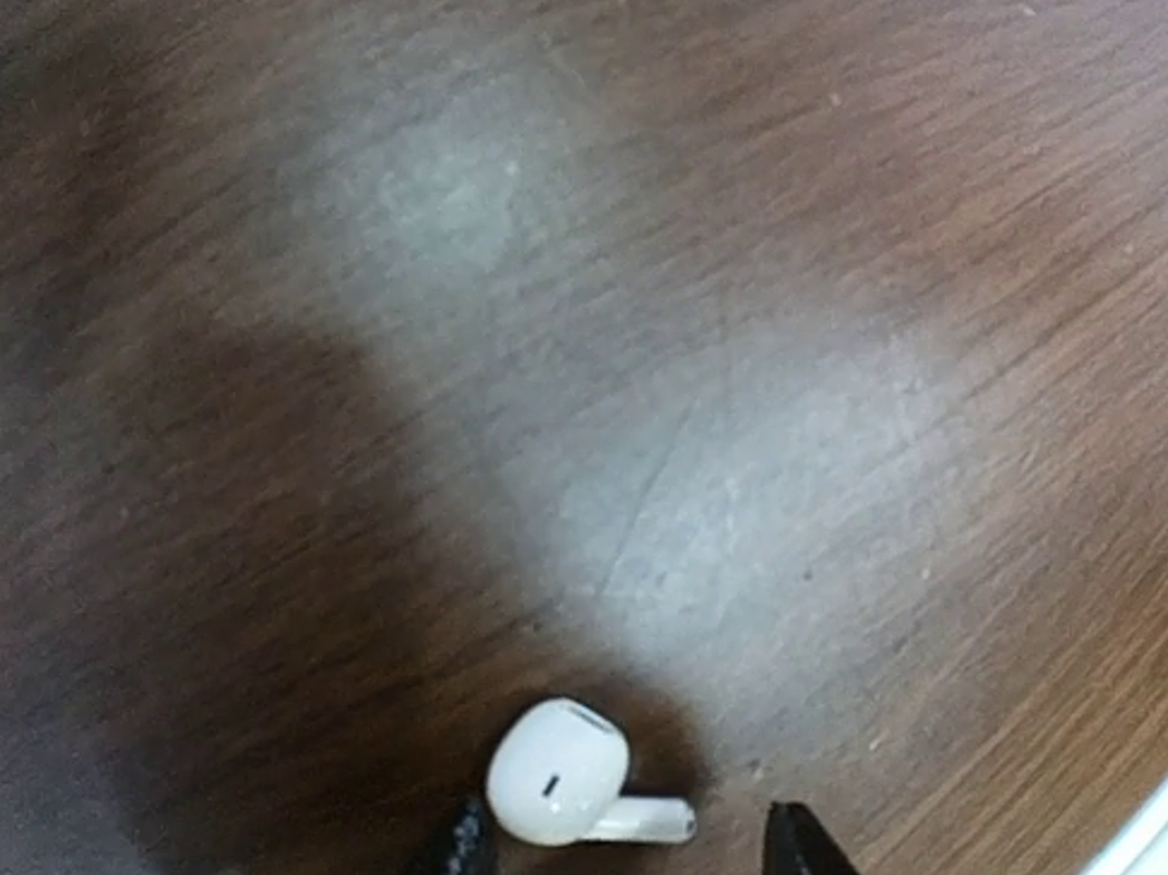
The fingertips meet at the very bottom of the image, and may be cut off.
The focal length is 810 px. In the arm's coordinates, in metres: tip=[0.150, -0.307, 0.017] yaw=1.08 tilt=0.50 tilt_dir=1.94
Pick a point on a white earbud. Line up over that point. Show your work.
White earbud: at (561, 763)
Going straight down, the gripper lands at: (613, 817)
Offset right in the picture ~ -0.007 m
Offset up in the picture ~ 0.010 m
Picture right, in the arm's axes = (cos(yaw), sin(yaw)) = (cos(1.08), sin(1.08)) = (0.471, 0.882)
Picture up, in the arm's axes = (-sin(yaw), cos(yaw)) = (-0.882, 0.471)
Move = offset right * picture right + offset up * picture up = -0.007 * (0.471, 0.882) + 0.010 * (-0.882, 0.471) = (-0.012, -0.001) m
Target = tip + move = (0.150, -0.307) + (-0.012, -0.001) = (0.138, -0.308) m
Length of the move = sqrt((-0.012)**2 + (-0.001)**2) = 0.012 m
Lined up before the move (within 0.02 m)? 0.012 < 0.02, so yes
